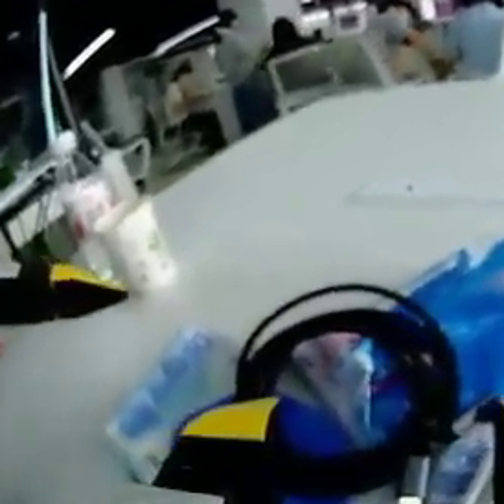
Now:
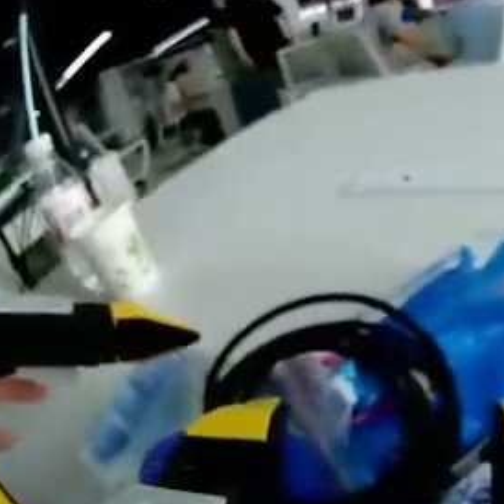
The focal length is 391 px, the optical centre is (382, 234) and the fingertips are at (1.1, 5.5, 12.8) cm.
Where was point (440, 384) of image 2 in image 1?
[443, 360]
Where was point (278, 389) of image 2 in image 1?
[298, 368]
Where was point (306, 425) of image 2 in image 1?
[323, 396]
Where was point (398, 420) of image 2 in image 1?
[406, 390]
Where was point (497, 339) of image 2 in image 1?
[490, 327]
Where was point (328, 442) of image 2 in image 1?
[345, 407]
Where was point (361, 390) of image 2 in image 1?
[375, 365]
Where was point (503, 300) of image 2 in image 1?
[494, 294]
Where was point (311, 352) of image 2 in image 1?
[332, 333]
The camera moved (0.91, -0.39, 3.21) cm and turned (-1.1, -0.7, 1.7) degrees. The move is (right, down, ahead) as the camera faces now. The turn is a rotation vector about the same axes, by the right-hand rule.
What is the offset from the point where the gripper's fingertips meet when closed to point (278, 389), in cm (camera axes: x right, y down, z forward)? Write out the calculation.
Match in image 1: (298, 368)
Lens distortion: too large to triangulate
Estimated depth ≈ 16.1 cm
Right of the camera ≈ -4.6 cm
Down from the camera ≈ 6.9 cm
From the fingertips = (right, down, depth) − fingertips = (-4.6, 6.9, 16.1) − (1.1, 5.5, 12.8) = (-5.7, 1.4, 3.3) cm
Between the fingers? no
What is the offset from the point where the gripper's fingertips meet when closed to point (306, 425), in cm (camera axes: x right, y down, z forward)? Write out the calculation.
Match in image 1: (323, 396)
Lens distortion: too large to triangulate
Estimated depth ≈ 14.8 cm
Right of the camera ≈ -3.2 cm
Down from the camera ≈ 8.0 cm
From the fingertips = (right, down, depth) − fingertips = (-3.2, 8.0, 14.8) − (1.1, 5.5, 12.8) = (-4.3, 2.5, 2.0) cm
Between the fingers? no
